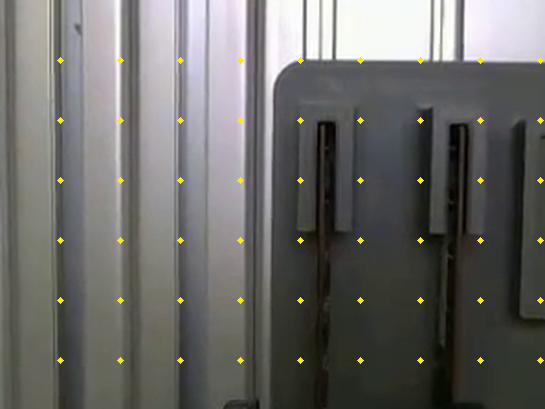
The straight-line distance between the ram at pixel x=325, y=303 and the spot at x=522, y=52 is 97 mm.
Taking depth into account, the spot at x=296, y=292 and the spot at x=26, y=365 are 92 mm apart.
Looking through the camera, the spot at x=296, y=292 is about 224 mm away.
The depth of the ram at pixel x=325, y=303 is 220 mm.
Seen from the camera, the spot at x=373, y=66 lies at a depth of 217 mm.
